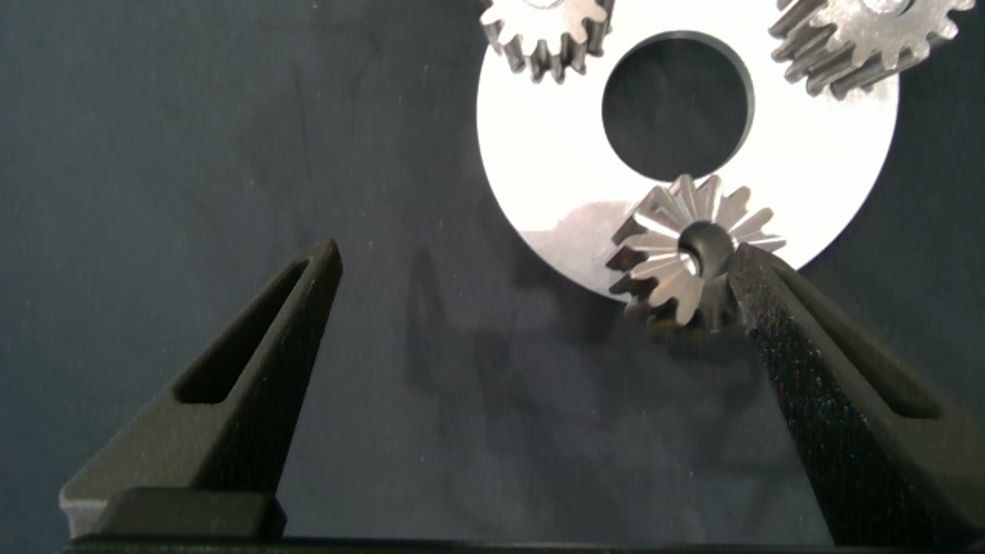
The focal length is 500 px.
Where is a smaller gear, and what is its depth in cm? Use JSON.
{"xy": [685, 230], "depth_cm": 13.4}
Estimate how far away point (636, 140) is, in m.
0.178
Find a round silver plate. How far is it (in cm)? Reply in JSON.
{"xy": [808, 156], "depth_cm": 16.1}
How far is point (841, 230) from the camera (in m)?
0.162
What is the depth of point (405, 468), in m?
0.207
